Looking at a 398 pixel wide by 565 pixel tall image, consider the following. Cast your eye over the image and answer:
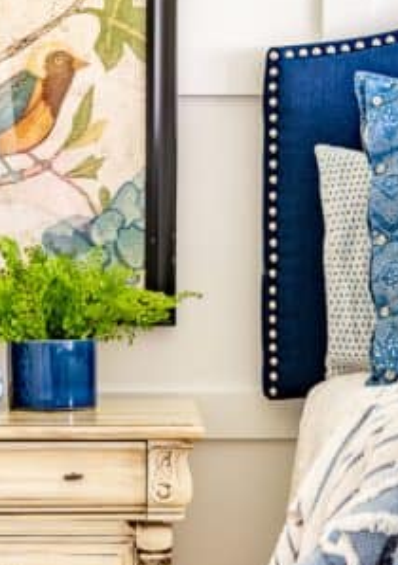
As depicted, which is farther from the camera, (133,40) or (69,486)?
(133,40)

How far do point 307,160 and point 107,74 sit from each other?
1.34 feet

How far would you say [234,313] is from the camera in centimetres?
264

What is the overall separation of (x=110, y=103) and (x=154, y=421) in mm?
705

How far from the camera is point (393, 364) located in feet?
7.36

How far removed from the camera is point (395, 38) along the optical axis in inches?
100

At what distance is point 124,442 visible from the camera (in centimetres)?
216

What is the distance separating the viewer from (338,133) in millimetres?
2539

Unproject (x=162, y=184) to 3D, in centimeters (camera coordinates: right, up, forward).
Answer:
(-7, 18, 260)

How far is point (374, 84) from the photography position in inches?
96.1

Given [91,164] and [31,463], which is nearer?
[31,463]

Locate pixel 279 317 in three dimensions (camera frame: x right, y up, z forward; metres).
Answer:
(0.15, -0.06, 2.56)

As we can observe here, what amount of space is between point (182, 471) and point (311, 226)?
606 millimetres

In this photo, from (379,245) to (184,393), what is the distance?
1.74 ft

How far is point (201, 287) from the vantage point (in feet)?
8.66

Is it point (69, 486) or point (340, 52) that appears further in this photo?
point (340, 52)

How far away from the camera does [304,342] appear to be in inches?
101

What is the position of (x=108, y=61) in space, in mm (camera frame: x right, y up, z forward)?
(-167, 411, 2610)

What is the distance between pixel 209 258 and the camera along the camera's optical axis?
264cm

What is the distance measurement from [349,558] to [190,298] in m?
1.46

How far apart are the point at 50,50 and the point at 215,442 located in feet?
2.61
